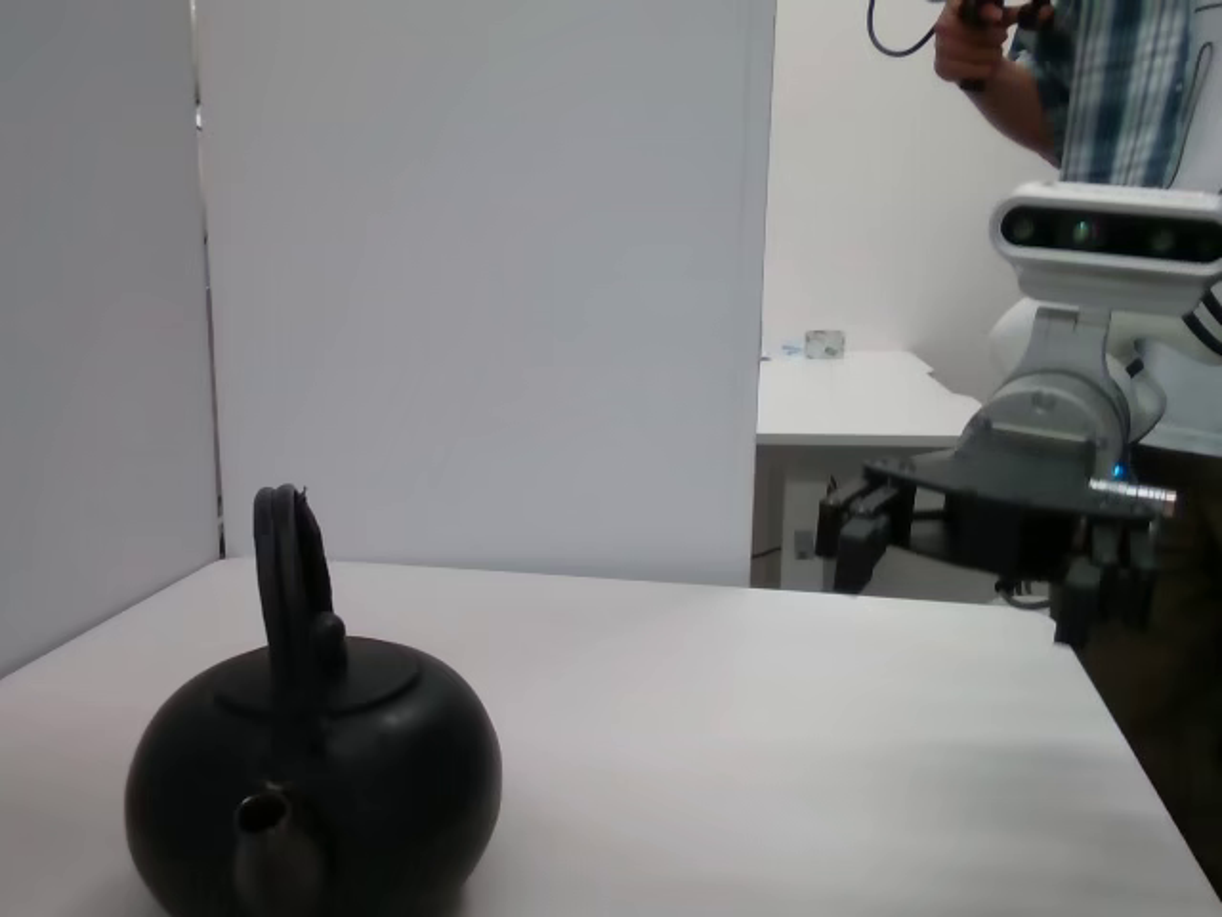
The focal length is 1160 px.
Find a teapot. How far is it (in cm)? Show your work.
Location: (316, 778)
Opposite edges: (192, 682), (493, 825)
Size in pixels = √((493 − 192)² + (825 − 682)²) = 333 px
True size ≈ 11.8 cm
Depth = focal length × true size / size in pixels = 1160 × 11.8 / 333 = 41.1 cm
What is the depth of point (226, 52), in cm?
81.2
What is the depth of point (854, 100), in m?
2.449
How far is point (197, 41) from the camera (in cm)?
81.0
